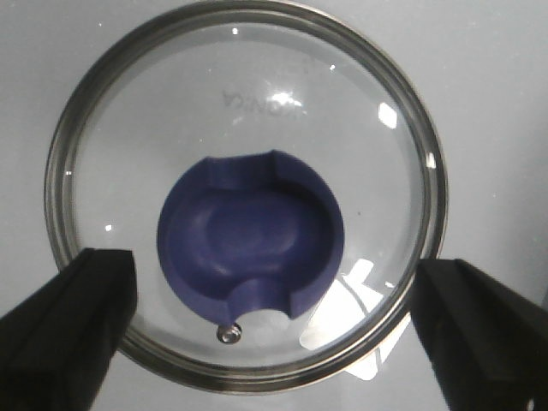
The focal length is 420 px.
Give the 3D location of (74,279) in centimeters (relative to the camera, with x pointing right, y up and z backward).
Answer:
(-4.3, -2.0, -9.0)

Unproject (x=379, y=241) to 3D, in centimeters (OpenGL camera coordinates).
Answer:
(5.0, -2.6, -19.9)

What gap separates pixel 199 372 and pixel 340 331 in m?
0.070

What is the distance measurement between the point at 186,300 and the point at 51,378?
7.0 centimetres

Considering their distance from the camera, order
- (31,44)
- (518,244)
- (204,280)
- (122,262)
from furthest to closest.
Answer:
(518,244)
(31,44)
(204,280)
(122,262)

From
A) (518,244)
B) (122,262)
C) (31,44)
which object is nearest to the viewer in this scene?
(122,262)

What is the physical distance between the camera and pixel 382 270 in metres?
0.201

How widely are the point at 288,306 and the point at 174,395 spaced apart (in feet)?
0.337

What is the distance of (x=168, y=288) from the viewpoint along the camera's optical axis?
19.7cm

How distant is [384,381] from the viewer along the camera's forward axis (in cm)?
21.0

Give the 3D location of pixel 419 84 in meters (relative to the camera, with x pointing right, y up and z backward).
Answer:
(0.065, 0.046, -0.190)

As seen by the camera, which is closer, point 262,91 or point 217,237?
point 217,237

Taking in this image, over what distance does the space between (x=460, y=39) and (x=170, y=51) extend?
0.418ft

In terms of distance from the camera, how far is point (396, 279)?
201mm

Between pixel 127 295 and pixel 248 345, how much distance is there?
121 mm

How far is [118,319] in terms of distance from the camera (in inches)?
3.64

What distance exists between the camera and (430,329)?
9.5 cm

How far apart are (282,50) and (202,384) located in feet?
0.513

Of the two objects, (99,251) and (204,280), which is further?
(204,280)

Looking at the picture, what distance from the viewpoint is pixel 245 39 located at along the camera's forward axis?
7.21 inches

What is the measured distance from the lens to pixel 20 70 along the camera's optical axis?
0.181m

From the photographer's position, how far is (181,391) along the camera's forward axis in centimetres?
20.6

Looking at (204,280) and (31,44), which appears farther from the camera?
(31,44)
